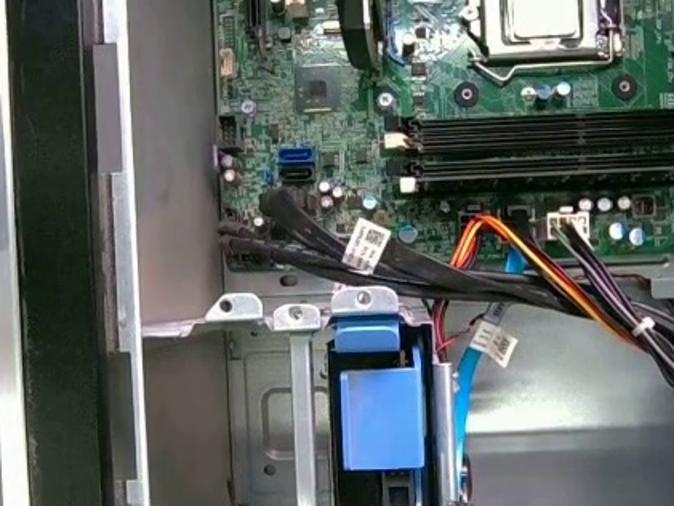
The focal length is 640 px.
Prompt: Depth of the disk near [383, 404] from the viewer?
Response: Approximately 16.2 cm

Prompt: depth check: the point at [602, 42] beyond the point at [40, 332]?
Response: Yes

Prompt: Checking: how far is the point at [533, 357] from my camera right now?
Response: Approximately 31.1 cm

